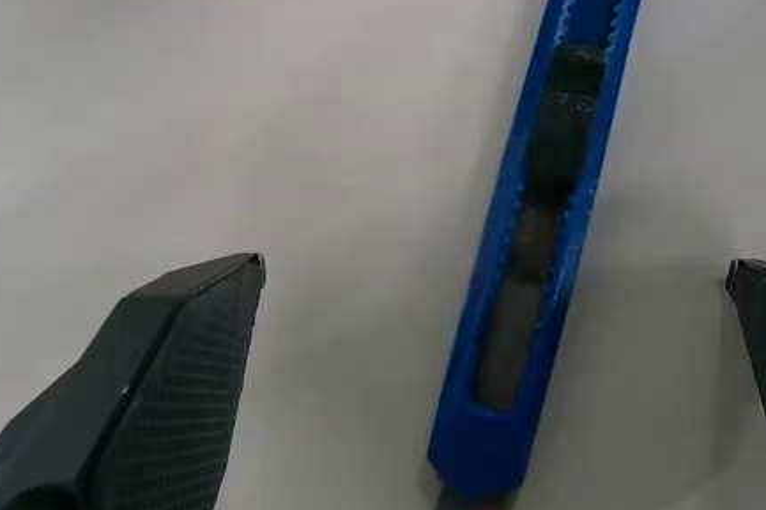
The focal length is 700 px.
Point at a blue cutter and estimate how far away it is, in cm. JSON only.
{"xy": [528, 262], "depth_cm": 10.2}
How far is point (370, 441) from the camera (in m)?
0.100
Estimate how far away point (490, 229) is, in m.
0.103
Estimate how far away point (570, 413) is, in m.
0.100
